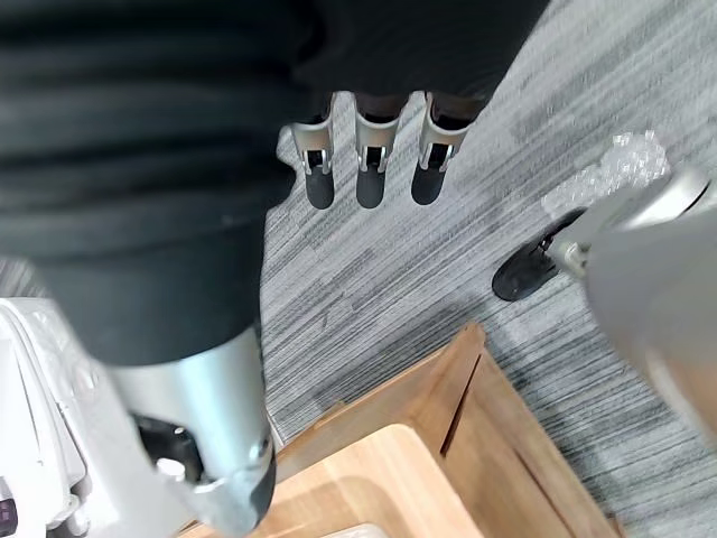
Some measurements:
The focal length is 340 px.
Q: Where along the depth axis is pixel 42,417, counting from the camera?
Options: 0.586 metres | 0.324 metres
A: 0.586 metres
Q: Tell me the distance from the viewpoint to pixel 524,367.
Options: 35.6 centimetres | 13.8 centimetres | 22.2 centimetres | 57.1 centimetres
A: 57.1 centimetres
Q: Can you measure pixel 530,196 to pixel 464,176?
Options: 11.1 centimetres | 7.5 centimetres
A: 11.1 centimetres
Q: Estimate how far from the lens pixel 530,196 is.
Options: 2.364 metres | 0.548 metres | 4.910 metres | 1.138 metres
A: 0.548 metres
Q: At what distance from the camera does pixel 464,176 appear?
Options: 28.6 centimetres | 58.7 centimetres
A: 58.7 centimetres
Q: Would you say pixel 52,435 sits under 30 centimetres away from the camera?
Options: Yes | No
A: No
